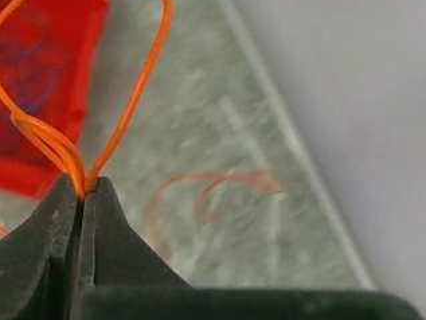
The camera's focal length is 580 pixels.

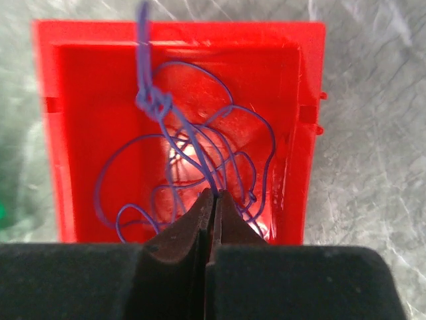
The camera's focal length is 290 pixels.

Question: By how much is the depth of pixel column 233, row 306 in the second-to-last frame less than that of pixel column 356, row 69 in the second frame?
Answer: 5.6 inches.

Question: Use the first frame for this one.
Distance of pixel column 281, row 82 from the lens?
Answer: 22.0 inches.

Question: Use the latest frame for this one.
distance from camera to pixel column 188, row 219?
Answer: 3.9 inches.

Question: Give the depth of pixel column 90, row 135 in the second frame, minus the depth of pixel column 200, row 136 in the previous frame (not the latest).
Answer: -14.3 inches.

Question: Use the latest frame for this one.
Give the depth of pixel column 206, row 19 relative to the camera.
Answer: 7.2 inches.

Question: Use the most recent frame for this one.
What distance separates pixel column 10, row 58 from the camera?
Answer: 8.4 inches.

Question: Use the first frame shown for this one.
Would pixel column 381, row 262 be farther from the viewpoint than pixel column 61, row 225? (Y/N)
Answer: Y.

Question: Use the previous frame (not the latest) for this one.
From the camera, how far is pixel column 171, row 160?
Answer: 19.7 inches.

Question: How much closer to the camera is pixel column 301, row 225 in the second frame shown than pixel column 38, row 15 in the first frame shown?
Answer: 13.7 inches.

